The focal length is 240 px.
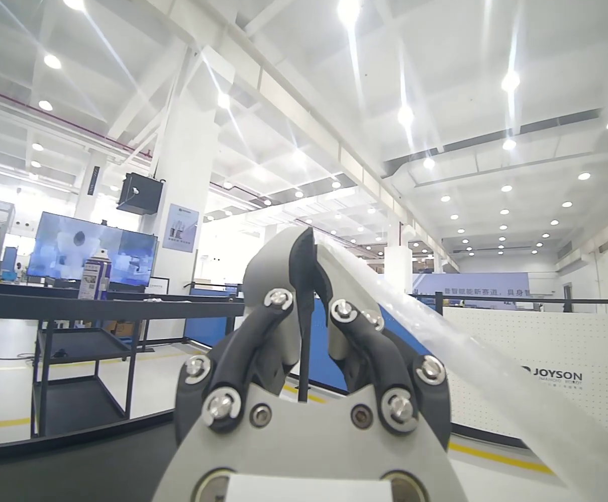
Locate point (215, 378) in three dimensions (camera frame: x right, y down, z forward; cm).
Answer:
(-2.5, 3.6, 6.8)

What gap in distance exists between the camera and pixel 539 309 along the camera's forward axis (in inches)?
65.67

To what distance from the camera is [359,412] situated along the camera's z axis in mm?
60

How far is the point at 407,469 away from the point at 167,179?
15.500ft

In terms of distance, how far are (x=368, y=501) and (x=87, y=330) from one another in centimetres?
217.2

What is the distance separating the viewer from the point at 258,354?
77 millimetres

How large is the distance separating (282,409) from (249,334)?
24 mm

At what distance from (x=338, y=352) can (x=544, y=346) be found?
236.0cm

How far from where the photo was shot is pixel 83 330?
1.567m

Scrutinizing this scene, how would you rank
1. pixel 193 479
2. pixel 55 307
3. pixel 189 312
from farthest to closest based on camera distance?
pixel 189 312
pixel 55 307
pixel 193 479

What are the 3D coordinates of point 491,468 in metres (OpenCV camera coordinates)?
(1.243, 1.456, 1.428)

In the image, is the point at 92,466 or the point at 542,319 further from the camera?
the point at 542,319

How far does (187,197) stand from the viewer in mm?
4208

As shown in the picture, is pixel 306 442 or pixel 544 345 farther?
pixel 544 345

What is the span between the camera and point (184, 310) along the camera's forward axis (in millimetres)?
401

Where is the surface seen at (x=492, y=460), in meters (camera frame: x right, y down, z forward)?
(1.311, 1.473, 1.505)

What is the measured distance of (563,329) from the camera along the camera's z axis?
1512mm

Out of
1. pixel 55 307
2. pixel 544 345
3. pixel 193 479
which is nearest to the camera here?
pixel 193 479

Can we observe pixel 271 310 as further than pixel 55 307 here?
No

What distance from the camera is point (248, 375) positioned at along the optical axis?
0.231 ft

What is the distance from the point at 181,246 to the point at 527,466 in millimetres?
4706

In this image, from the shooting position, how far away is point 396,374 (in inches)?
2.53

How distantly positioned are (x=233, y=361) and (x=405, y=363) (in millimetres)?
50
